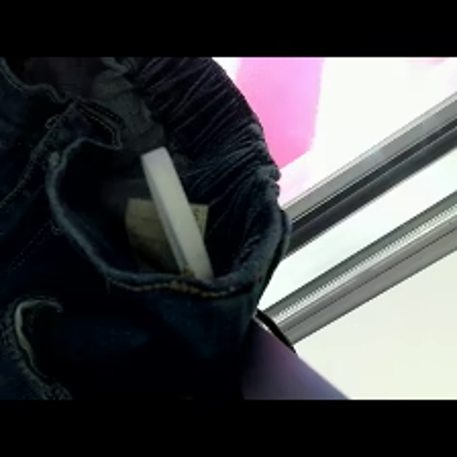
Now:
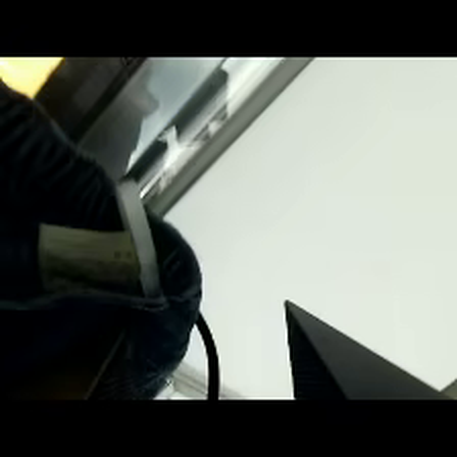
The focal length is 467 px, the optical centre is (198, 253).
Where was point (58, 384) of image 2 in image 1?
on the gripper
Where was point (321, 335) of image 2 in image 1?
on the gripper
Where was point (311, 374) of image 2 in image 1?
on the gripper
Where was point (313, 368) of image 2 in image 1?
on the gripper
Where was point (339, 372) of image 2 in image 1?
on the gripper
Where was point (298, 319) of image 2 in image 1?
on the gripper
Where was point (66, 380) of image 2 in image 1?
on the gripper
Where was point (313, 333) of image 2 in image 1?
on the gripper
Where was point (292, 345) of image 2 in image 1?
on the gripper
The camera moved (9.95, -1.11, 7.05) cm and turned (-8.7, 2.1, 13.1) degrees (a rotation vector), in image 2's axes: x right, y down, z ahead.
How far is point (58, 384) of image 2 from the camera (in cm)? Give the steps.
Same point in image 1: it moves with the camera, so can't triangulate
Depth: about 10.5 cm
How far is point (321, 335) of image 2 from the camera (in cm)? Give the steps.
Same point in image 1: it moves with the camera, so can't triangulate
Depth: about 13.5 cm
